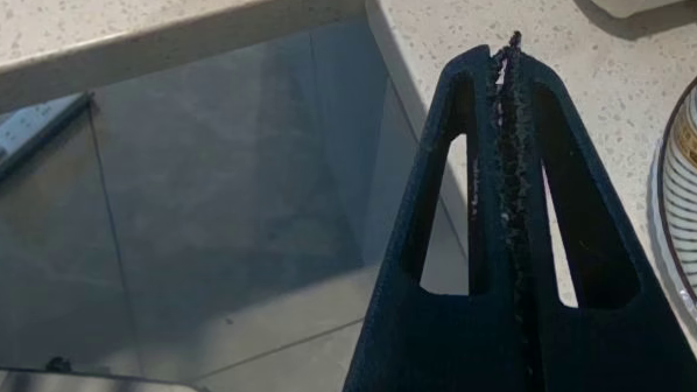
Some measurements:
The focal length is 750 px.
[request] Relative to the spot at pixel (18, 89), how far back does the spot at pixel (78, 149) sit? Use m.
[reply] about 0.87 m
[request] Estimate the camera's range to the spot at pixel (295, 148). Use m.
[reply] about 1.26 m
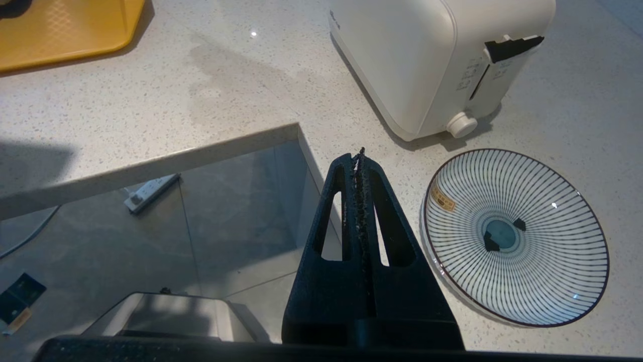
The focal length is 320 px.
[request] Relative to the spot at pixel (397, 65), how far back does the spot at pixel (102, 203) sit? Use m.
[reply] about 0.86 m
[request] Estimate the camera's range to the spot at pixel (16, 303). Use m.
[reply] about 1.01 m
